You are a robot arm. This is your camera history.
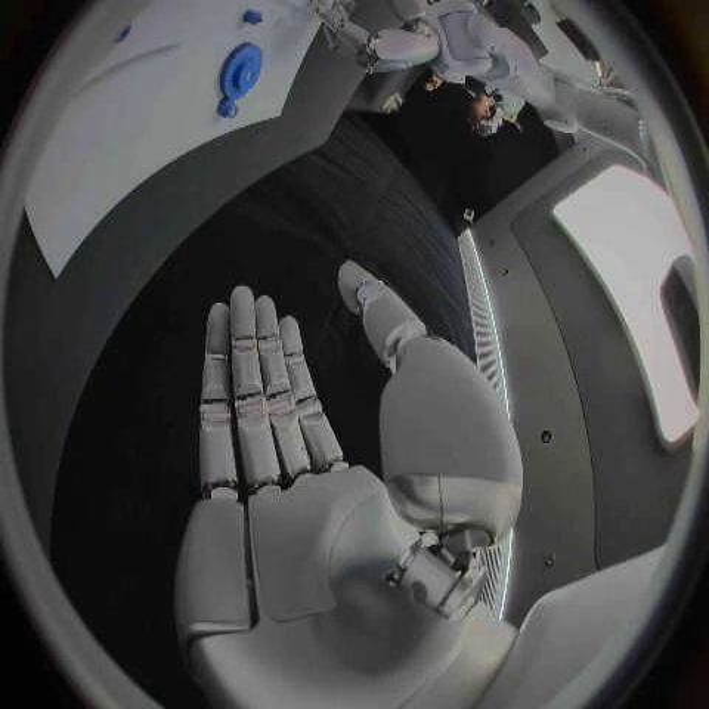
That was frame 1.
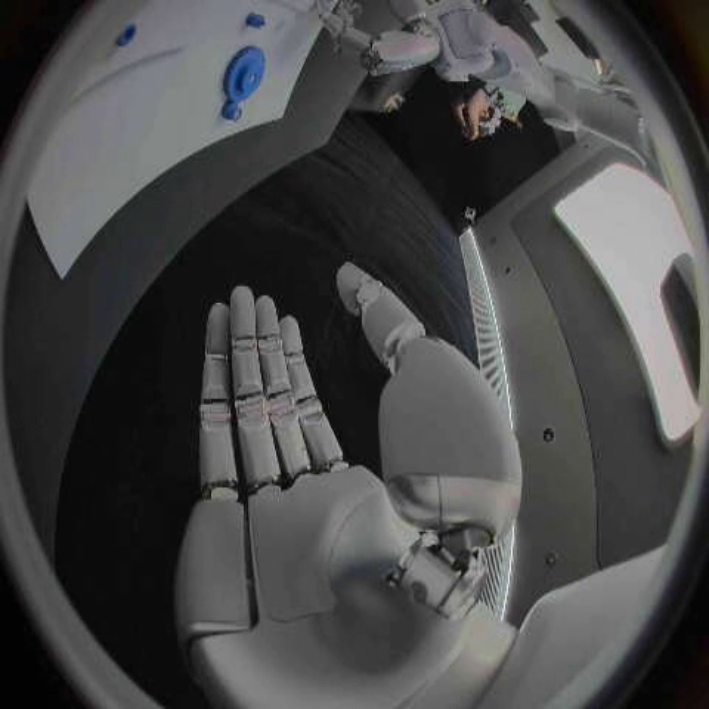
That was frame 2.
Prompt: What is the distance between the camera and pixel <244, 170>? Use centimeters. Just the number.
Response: 28.2

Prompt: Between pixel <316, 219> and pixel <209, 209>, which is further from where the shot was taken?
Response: pixel <316, 219>

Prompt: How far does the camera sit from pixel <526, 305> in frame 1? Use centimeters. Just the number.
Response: 191.1

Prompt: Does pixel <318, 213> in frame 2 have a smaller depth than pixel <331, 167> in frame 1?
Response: yes

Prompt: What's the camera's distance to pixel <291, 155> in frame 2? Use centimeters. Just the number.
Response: 42.5

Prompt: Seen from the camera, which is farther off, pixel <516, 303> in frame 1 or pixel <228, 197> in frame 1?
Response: pixel <516, 303> in frame 1

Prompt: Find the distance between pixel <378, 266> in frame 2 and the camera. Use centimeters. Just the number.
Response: 119.8

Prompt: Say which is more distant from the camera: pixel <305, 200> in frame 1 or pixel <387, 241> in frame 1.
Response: pixel <387, 241> in frame 1

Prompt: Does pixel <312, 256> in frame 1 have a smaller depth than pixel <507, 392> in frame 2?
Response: yes

